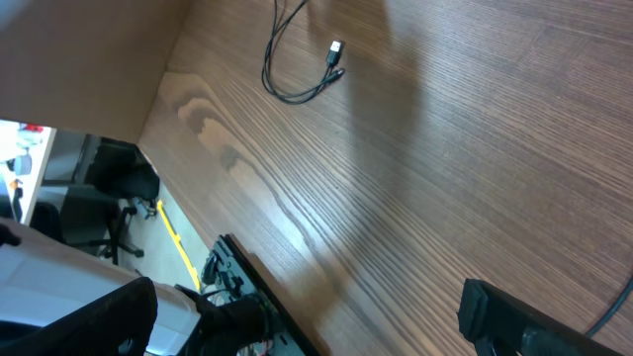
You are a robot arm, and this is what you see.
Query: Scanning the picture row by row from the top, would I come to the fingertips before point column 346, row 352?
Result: yes
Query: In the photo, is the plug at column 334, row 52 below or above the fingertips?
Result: above
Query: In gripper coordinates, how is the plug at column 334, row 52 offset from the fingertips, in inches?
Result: 1.1 inches to the right, 1.8 inches up, 15.6 inches forward
